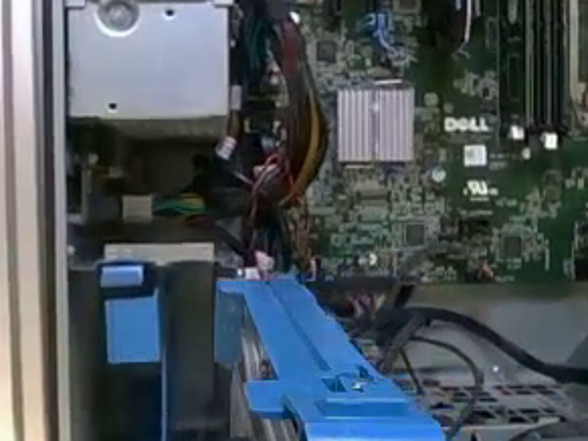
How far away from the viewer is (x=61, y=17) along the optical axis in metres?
0.300

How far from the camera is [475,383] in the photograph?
472 millimetres

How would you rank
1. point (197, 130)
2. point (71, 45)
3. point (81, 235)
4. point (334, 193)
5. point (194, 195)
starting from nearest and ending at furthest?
point (71, 45) < point (81, 235) < point (197, 130) < point (194, 195) < point (334, 193)

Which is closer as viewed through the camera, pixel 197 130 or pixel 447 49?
pixel 197 130

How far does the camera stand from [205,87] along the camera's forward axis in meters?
0.310

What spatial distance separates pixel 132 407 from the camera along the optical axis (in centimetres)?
39.5

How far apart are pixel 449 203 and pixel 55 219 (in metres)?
0.250

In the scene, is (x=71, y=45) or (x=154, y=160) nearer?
(x=71, y=45)

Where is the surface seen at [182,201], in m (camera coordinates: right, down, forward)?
(-0.056, -0.010, 0.393)

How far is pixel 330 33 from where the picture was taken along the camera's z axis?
0.460 m

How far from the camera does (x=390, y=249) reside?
1.537 ft

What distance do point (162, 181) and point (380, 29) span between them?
16.4 cm

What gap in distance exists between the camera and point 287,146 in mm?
401

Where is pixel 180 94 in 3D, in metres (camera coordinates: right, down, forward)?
(-0.045, -0.050, 0.309)

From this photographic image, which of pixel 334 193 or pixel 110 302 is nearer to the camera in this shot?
pixel 110 302

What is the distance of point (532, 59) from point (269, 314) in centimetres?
34.8

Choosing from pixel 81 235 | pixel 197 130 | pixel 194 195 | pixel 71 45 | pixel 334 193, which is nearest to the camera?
pixel 71 45

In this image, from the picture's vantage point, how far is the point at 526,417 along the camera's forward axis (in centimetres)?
40.6

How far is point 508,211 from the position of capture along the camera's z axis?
475mm

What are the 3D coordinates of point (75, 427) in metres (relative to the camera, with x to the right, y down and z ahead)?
(-0.089, 0.084, 0.317)

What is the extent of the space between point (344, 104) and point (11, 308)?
23.3cm

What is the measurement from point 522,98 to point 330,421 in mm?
394

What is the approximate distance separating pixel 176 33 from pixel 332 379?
20.9cm
